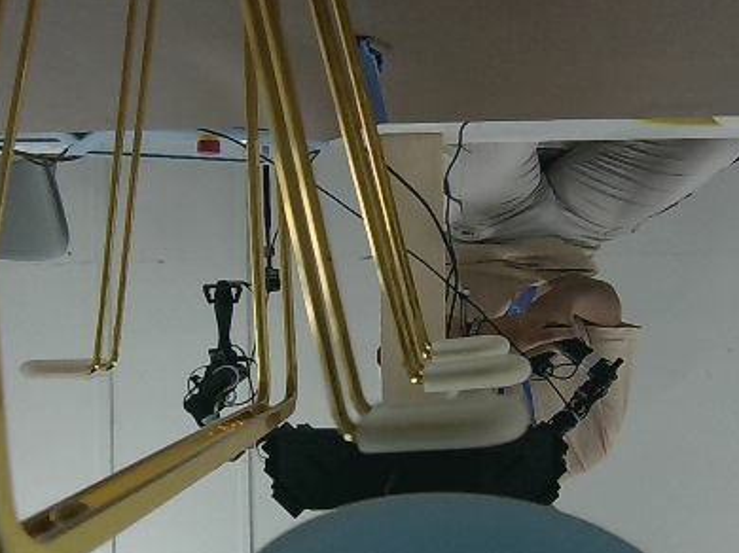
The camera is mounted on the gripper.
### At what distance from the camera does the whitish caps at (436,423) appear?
I'd estimate 13.1 centimetres.

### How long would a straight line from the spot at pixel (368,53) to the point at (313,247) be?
33.0 centimetres or so.

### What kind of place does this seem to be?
An indoor room with pale walls

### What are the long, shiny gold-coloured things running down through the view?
They are thin metal rods, some bent and tipped with whitish rounded caps, seemingly parts of a wire rack or stand.

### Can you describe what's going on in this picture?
The view appears upside down, with a brown surface across the top and a person in a tan top and light trousers on the right. In front are several gold-coloured metal rods, some with whitish rounded ends. Black equipment and dangling cables can be seen behind them, against pale walls.

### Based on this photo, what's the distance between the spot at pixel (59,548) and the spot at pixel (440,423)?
They're about 5.7 centimetres apart.

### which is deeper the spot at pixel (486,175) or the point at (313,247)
It's the spot at pixel (486,175).

